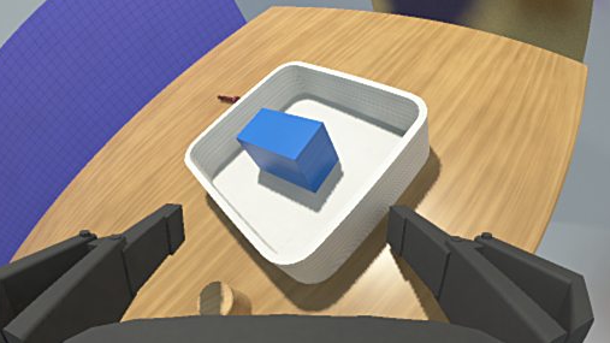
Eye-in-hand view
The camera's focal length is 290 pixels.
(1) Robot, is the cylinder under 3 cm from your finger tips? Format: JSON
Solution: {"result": false}
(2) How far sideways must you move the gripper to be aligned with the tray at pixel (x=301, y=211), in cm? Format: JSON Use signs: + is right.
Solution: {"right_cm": 1.0}
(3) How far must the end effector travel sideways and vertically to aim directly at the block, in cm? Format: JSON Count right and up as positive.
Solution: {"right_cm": 0.3, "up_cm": 3.7}
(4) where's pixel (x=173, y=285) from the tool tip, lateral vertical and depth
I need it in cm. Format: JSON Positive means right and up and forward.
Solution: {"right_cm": -8.4, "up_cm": -6.6, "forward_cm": 3.7}
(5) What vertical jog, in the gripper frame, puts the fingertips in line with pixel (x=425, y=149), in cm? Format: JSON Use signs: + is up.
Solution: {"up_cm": 3.7}
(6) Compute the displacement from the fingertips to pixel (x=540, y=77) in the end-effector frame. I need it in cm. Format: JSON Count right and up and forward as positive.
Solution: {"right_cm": 21.0, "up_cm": 9.7, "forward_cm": 3.3}
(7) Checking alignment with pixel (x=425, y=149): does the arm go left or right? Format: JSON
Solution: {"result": "right"}
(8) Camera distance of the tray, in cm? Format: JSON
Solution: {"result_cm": 18.7}
